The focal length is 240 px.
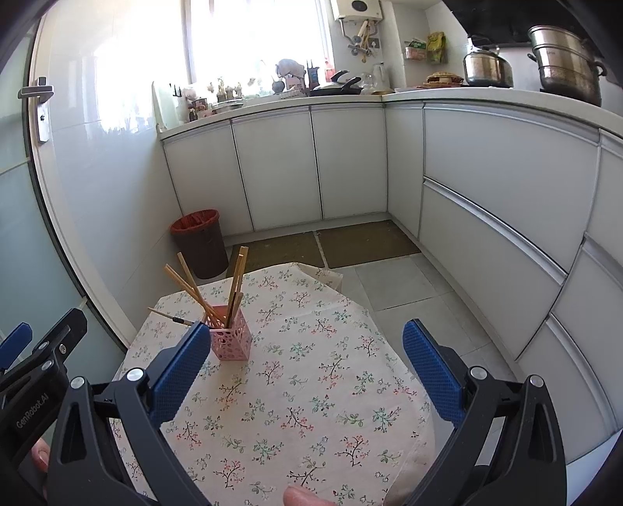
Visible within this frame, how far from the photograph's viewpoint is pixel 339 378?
1.304 ft

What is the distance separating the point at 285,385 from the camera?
399 mm

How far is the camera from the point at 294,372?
42.1 centimetres

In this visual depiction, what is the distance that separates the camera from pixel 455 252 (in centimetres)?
77.9

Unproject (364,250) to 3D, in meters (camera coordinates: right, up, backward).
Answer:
(0.293, 0.036, -1.215)

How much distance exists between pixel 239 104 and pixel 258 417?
167.4cm

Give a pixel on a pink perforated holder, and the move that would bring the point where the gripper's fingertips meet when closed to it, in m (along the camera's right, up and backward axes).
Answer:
(231, 339), offset (-0.145, -0.117, -0.288)

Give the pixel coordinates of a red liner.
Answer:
(205, 219)

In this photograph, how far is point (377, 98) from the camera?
1005 millimetres

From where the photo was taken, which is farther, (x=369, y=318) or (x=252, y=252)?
(x=252, y=252)

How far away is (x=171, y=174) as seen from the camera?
111.4 cm

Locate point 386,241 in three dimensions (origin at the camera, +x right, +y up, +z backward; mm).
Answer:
(429, 84, -1255)

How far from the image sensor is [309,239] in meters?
1.377

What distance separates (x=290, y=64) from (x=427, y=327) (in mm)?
1583

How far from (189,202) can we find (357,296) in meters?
1.023

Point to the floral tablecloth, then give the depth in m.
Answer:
[312, 382], 0.400 m

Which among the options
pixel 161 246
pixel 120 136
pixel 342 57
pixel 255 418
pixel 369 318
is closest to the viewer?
pixel 255 418

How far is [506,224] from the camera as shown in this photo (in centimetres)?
49.2

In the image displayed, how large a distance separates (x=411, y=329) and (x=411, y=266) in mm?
1051

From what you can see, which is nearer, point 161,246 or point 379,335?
point 379,335
